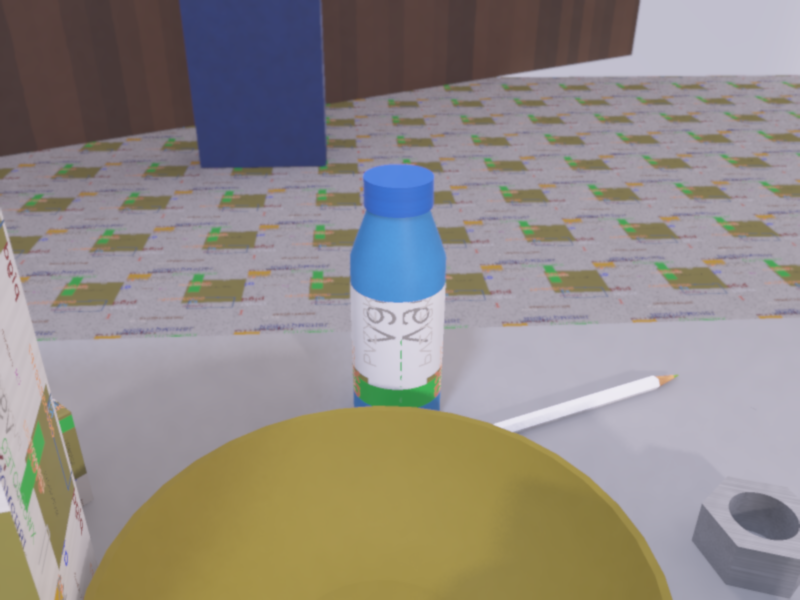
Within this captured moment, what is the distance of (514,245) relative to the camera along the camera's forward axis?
2.375 m

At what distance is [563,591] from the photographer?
0.818 feet

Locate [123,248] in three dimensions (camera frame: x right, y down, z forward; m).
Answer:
(-0.878, -0.164, 2.329)

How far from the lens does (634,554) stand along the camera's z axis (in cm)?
23.2

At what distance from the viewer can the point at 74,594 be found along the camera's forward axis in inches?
8.42

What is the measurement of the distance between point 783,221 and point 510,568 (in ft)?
8.777

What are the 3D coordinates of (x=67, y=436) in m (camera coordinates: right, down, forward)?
(-0.132, 0.054, 0.290)

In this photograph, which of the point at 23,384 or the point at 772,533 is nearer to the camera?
the point at 23,384

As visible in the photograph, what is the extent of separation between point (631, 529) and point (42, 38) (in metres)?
3.404

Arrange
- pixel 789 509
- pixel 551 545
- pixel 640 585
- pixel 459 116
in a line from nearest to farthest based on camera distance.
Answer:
pixel 640 585, pixel 551 545, pixel 789 509, pixel 459 116

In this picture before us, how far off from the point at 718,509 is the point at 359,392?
16.1cm

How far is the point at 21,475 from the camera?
177 millimetres

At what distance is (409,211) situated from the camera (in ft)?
0.991

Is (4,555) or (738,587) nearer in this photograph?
(4,555)

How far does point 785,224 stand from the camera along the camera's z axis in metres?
2.547

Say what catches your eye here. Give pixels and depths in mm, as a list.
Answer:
- pencil [584,403]: 363 mm

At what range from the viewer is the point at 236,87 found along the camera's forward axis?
286.2 centimetres

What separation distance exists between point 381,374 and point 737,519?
6.28 inches
